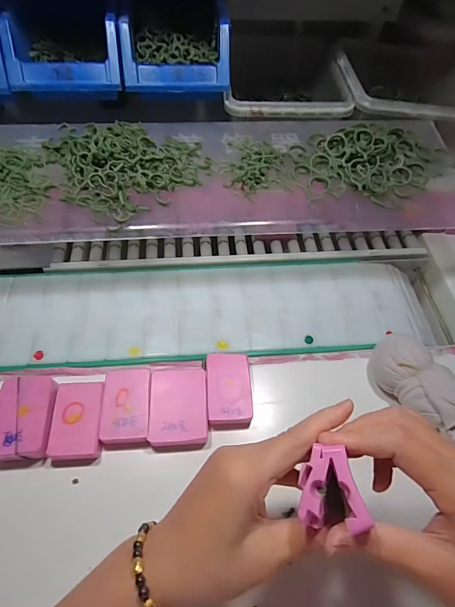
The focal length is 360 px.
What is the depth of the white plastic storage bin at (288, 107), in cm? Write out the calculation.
Opposite edges: (227, 113), (346, 86)
Actual size ≈ 17.4 cm
Size in pixels = √((346 − 227)² + (113 − 86)²) = 122 px
Depth = focal length × actual size ÷ size in pixels = 360 × 17.4 ÷ 122 = 51.3 cm
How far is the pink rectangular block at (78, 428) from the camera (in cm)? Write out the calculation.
Opposite edges: (77, 382), (74, 461)
Actual size ≈ 7.4 cm
Size in pixels = √((77 − 74)² + (461 − 382)²) = 79 px
Depth = focal length × actual size ÷ size in pixels = 360 × 7.4 ÷ 79 = 33.7 cm
